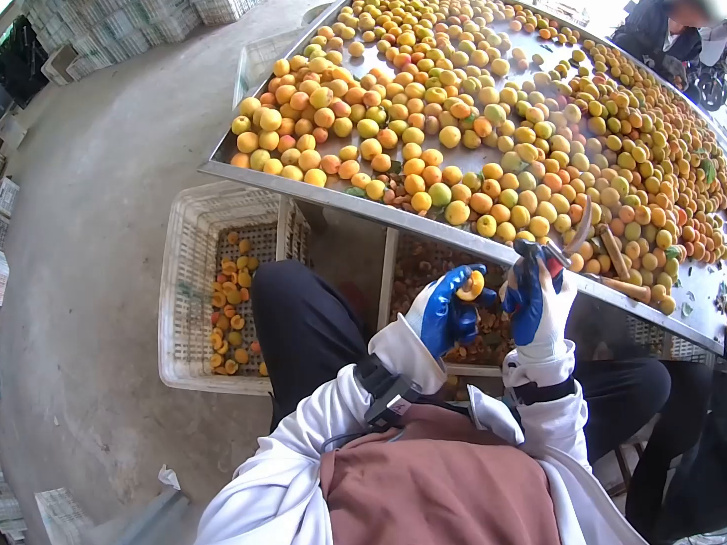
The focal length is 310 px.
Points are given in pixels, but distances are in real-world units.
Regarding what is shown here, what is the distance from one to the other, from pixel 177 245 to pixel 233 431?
0.586m

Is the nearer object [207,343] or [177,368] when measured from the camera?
[177,368]

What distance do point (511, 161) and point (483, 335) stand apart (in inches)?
16.22

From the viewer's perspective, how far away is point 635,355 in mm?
641

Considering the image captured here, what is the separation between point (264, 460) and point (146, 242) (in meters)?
1.057

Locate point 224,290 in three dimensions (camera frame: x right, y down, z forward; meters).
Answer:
(-0.440, 0.057, 0.894)

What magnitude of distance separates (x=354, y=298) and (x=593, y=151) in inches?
29.98

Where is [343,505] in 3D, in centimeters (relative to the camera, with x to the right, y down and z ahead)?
(-2.0, 20.5, 21.0)

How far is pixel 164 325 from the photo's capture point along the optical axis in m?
0.646

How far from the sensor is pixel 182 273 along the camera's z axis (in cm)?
73.3

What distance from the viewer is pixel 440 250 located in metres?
0.882

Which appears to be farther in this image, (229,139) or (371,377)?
(229,139)

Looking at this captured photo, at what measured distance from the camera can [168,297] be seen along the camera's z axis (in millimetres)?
671

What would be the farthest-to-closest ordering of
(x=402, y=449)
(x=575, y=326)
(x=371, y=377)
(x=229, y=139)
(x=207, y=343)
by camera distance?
(x=575, y=326) → (x=207, y=343) → (x=229, y=139) → (x=371, y=377) → (x=402, y=449)

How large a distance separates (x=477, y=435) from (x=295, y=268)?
34.9 cm

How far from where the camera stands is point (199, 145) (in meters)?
1.080

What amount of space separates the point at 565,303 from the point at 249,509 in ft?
1.278

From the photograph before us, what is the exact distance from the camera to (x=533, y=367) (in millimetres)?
309

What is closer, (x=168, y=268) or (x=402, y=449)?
(x=402, y=449)

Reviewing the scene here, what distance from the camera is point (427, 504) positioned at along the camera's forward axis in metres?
0.203

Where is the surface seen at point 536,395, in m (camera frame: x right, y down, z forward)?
(0.210, 0.152, 0.308)

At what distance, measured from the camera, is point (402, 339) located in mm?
353

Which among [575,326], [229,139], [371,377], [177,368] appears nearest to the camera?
[371,377]
